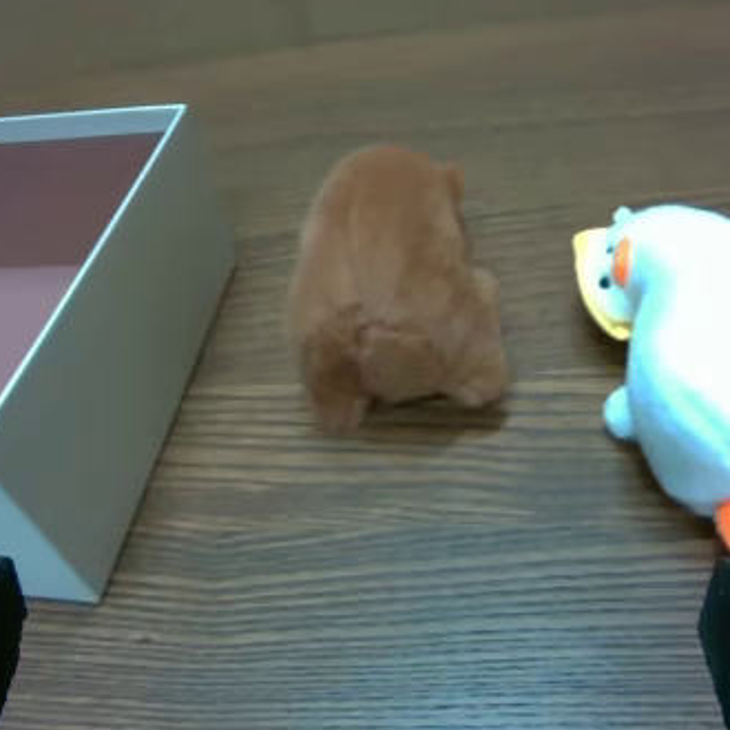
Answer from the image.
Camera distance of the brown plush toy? 25.6 centimetres
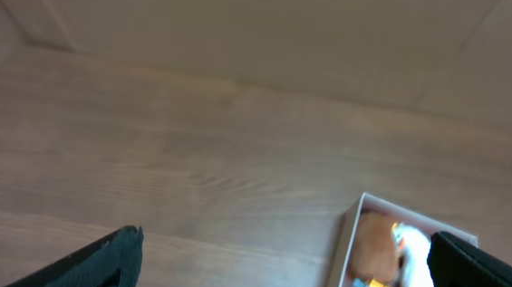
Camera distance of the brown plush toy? 43.1 centimetres
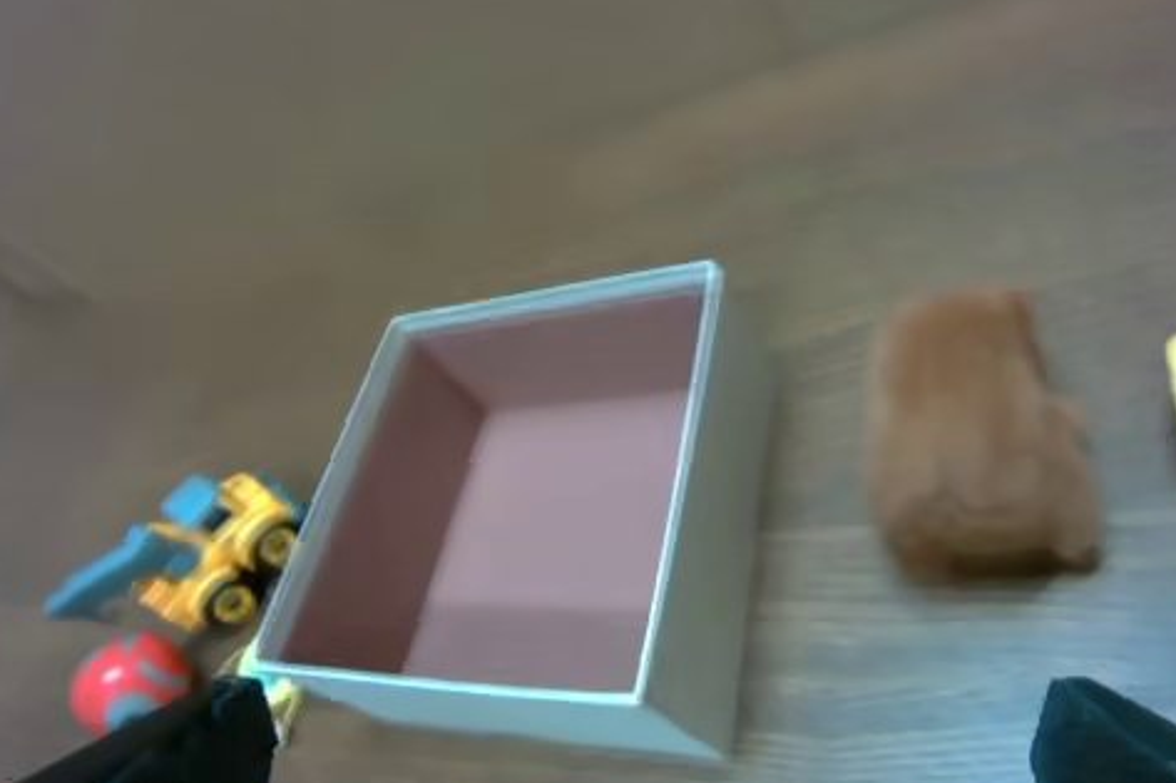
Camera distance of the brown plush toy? 28.3 centimetres
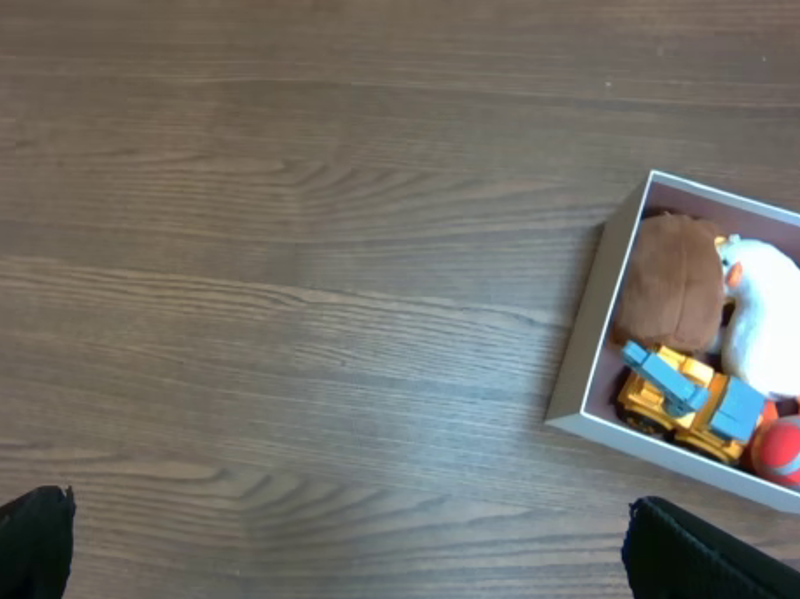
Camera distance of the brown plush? 39.6 centimetres
